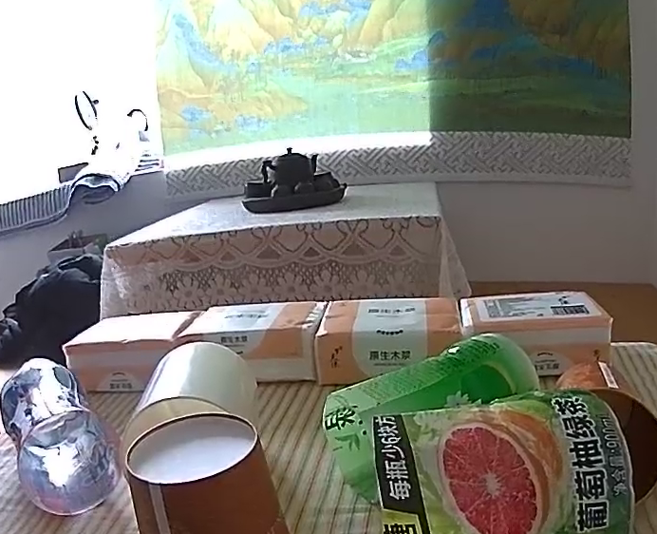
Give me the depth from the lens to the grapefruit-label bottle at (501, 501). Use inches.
approx. 7.4 in
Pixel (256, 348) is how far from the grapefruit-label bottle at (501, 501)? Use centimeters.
approx. 28.6 cm
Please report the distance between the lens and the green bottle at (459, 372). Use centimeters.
approx. 31.1 cm
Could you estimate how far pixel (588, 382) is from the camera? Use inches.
approx. 10.8 in
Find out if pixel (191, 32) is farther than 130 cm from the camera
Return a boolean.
true
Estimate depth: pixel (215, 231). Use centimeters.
approx. 117.7 cm
